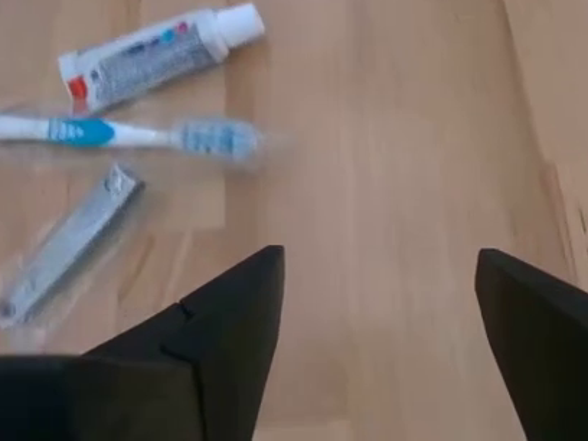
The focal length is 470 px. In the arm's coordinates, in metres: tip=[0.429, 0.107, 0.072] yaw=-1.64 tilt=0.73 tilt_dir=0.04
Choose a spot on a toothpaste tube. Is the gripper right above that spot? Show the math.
Toothpaste tube: at (159, 49)
Spot straight below the gripper: (392, 304)
Error right in the picture ≈ -0.104 m
Error up in the picture ≈ 0.113 m
Picture right, in the arm's axes = (cos(yaw), sin(yaw)) = (cos(-1.64), sin(-1.64)) = (-0.069, -0.998)
Picture up, in the arm's axes = (-sin(yaw), cos(yaw)) = (0.998, -0.069)
Move = error right × picture right + error up × picture up = -0.104 × (-0.069, -0.998) + 0.113 × (0.998, -0.069) = (0.120, 0.096) m
Goal = tip + move = (0.429, 0.107) + (0.120, 0.096) = (0.549, 0.203) m
Distance to move = √(0.120² + 0.096²) = 0.154 m
Lined up (within 0.02 m)? 0.154 ≥ 0.02, so no
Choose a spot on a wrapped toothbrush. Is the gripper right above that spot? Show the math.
Wrapped toothbrush: at (92, 133)
Spot straight below the gripper: (392, 304)
Error right in the picture ≈ -0.131 m
Error up in the picture ≈ 0.074 m
Picture right, in the arm's axes = (cos(yaw), sin(yaw)) = (cos(-1.64), sin(-1.64)) = (-0.069, -0.998)
Picture up, in the arm's axes = (-sin(yaw), cos(yaw)) = (0.998, -0.069)
Move = error right × picture right + error up × picture up = -0.131 × (-0.069, -0.998) + 0.074 × (0.998, -0.069) = (0.083, 0.126) m
Goal = tip + move = (0.429, 0.107) + (0.083, 0.126) = (0.512, 0.233) m
Distance to move = √(0.083² + 0.126²) = 0.151 m
Lined up (within 0.02 m)? 0.151 ≥ 0.02, so no
